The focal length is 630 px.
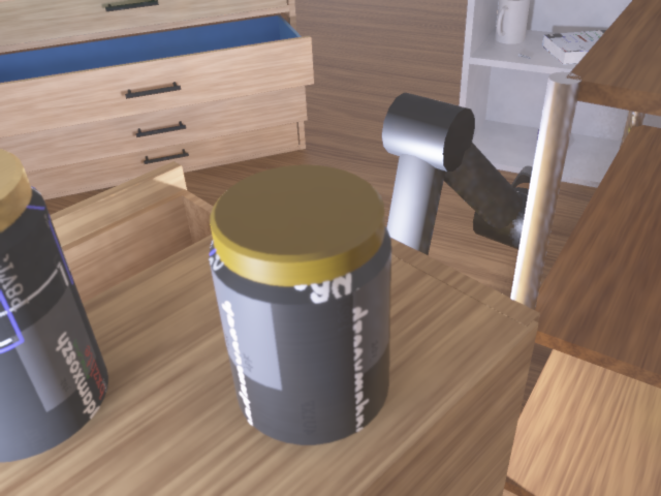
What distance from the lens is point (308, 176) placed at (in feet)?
0.92

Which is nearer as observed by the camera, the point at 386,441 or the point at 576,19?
the point at 386,441

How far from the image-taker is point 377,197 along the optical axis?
0.26 m

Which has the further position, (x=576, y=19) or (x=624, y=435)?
(x=576, y=19)

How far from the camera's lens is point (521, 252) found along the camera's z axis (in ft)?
1.67

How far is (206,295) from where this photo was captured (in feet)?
1.29

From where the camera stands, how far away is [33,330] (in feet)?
0.87

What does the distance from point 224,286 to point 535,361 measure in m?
1.01

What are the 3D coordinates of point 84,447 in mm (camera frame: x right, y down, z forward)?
(-120, 97, 306)

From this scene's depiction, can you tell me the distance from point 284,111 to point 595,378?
1.08 m

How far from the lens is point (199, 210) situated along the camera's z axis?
0.56m

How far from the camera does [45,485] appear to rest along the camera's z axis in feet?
0.95

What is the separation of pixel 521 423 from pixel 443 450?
46.1cm

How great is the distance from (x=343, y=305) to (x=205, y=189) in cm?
149.9

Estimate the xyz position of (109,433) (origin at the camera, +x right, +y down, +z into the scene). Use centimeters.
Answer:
(-11.0, 9.2, 31.2)

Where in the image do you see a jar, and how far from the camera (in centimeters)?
(305, 300), 24.2 centimeters

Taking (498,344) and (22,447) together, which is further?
(498,344)

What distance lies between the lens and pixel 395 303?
1.247ft
